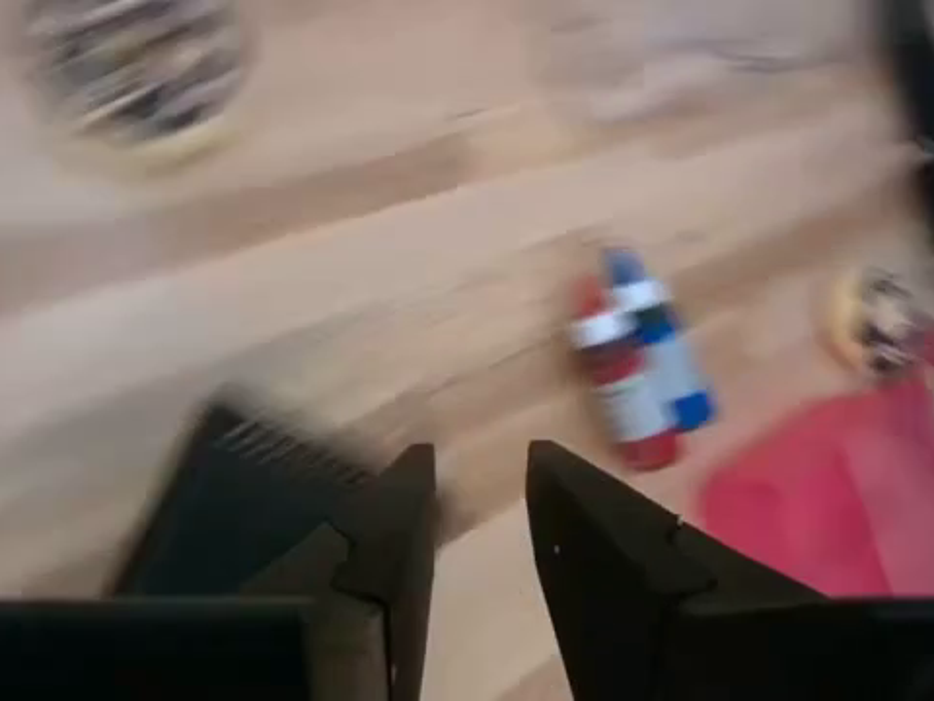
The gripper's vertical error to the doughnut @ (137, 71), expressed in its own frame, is 8.1 cm up.
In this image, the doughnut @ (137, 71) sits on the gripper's left.
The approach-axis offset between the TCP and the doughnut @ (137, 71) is 21.6 cm.
